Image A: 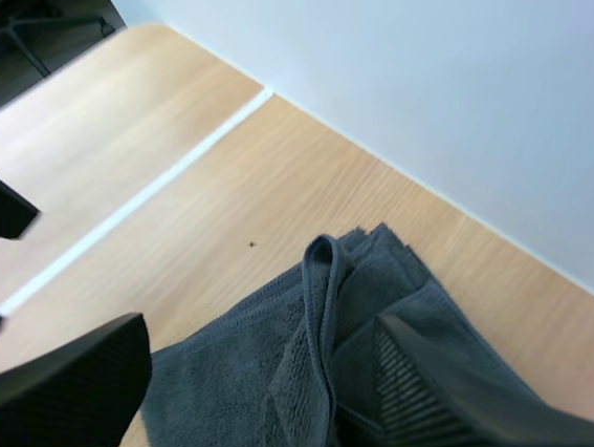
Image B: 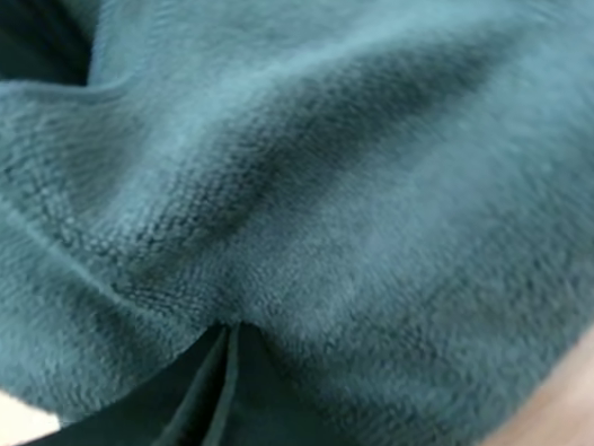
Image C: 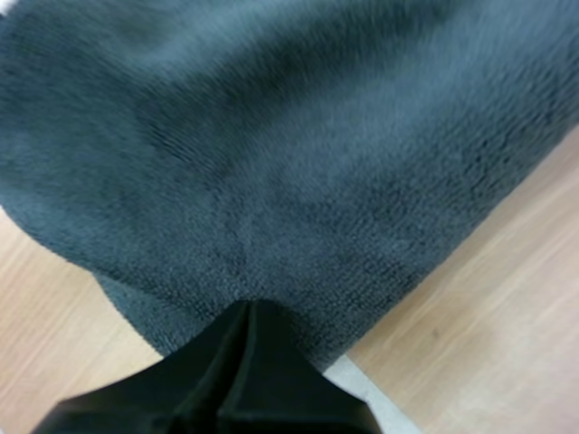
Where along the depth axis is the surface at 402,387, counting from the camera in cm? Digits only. 12.4
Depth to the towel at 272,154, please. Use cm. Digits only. 11.8
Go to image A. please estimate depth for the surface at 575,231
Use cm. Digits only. 20.7
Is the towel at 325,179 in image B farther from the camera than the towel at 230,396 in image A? No.
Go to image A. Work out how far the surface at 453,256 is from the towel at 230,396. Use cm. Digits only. 14.1
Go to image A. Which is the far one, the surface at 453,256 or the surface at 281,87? surface at 281,87
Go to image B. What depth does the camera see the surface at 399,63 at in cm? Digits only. 10.0
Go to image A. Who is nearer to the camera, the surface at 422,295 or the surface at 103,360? surface at 103,360
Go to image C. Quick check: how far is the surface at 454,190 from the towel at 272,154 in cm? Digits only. 5.7
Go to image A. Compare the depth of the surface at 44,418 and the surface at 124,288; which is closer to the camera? surface at 44,418
